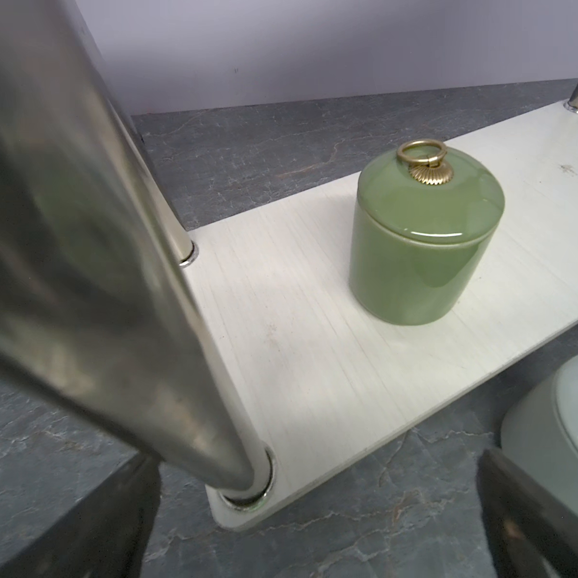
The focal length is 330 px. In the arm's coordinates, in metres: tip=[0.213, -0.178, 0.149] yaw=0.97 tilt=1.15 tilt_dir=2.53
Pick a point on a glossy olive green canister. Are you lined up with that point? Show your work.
Glossy olive green canister: pixel (429, 205)
Spot straight below the gripper: (309, 521)
Error right in the image ≈ 0.057 m
Error up in the image ≈ 0.103 m
Image right, in the arm's axes = (cos(yaw), sin(yaw)) = (cos(0.97), sin(0.97)) = (0.565, 0.825)
Image up, in the arm's axes = (-sin(yaw), cos(yaw)) = (-0.825, 0.565)
Move = error right × image right + error up × image up = 0.057 × (0.565, 0.825) + 0.103 × (-0.825, 0.565) = (-0.053, 0.105) m
Goal = tip + move = (0.213, -0.178) + (-0.053, 0.105) = (0.160, -0.073) m
Distance to move = √((-0.053)² + 0.105²) = 0.118 m
Lined up (within 0.02 m)? 0.118 ≥ 0.02, so no
